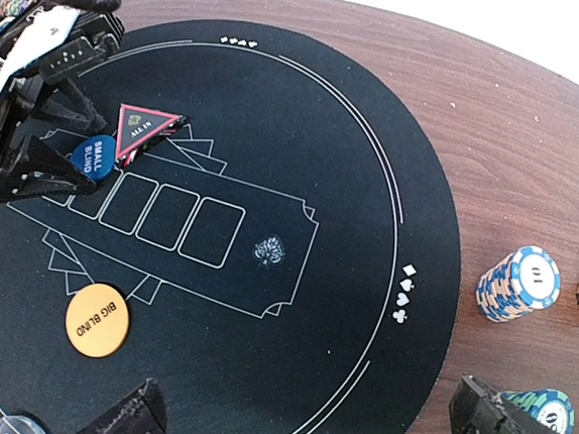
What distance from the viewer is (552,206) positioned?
0.248 metres

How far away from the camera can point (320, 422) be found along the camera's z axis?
0.174 m

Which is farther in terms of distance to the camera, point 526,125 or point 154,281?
point 526,125

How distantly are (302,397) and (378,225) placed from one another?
0.124 m

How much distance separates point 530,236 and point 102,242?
33.3cm

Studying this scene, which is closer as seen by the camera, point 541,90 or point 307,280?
point 307,280

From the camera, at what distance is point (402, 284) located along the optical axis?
213mm

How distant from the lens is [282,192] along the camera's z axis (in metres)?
0.242

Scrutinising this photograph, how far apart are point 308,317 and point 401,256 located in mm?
76

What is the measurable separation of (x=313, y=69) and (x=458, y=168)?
161 millimetres

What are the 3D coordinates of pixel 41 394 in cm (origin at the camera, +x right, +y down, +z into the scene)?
(-17.1, 11.9, 17.0)

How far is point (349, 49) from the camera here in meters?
0.325

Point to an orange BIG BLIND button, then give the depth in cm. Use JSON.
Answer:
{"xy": [97, 320], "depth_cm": 19.3}

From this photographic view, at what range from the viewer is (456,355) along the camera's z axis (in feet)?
0.634

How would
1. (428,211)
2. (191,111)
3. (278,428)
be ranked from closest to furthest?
(278,428), (428,211), (191,111)

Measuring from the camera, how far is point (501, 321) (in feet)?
0.647

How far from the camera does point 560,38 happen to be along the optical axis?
0.324 metres

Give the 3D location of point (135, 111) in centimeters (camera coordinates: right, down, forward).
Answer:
(-13.2, -9.0, 26.4)
